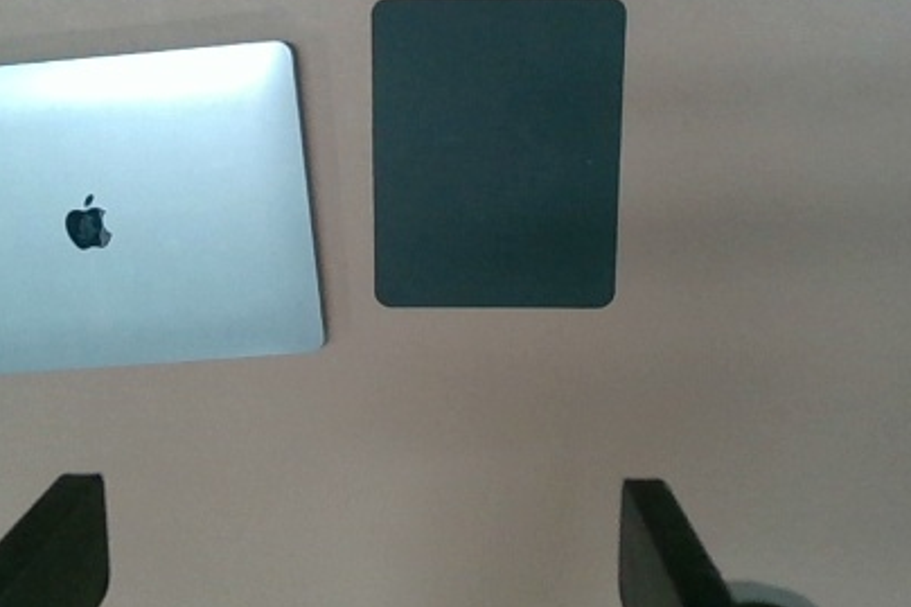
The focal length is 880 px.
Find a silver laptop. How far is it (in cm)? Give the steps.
Pixel: (82, 210)
Endpoints: (68, 62), (95, 365)
Size in the image = √((95 − 68)² + (365 − 62)²) = 304 px
Real size ≈ 20.9 cm
Depth = focal length × real size ÷ size in the image = 880 × 20.9 ÷ 304 = 60.5 cm
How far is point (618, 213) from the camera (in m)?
0.589
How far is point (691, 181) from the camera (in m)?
0.584
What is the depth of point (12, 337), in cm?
60.6
